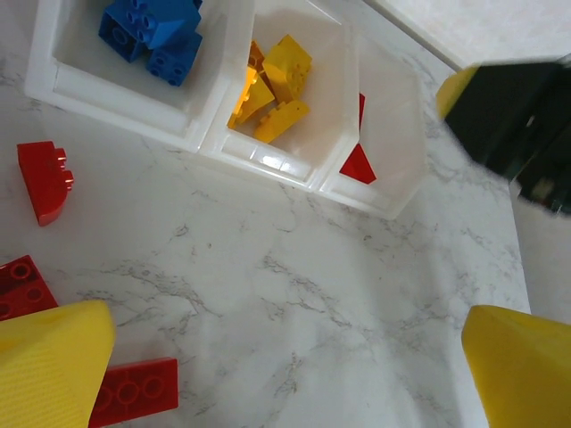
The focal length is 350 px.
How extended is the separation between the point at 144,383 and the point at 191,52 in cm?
26.2

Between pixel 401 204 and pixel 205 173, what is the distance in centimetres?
22.2

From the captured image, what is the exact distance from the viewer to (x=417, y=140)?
39.8cm

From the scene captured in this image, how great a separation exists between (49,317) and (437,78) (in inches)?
27.68

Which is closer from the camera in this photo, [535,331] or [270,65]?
[535,331]

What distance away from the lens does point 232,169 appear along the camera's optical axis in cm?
33.5

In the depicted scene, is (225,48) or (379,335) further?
(379,335)

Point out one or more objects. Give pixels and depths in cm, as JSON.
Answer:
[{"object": "containers", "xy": [214, 147], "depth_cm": 28.7}]

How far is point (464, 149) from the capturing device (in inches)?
7.59

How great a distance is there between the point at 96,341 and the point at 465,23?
2.450ft

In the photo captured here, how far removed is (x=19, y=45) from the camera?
25.6cm

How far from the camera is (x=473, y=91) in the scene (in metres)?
0.19

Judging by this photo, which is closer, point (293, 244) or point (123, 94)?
point (123, 94)

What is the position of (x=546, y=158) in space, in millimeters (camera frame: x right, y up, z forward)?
(133, 28, 175)

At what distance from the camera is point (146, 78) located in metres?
0.30

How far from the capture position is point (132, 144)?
0.29 meters

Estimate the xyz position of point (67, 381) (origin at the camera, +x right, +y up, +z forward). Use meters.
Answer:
(-0.049, -0.038, 0.078)

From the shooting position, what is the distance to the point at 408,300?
43.4cm
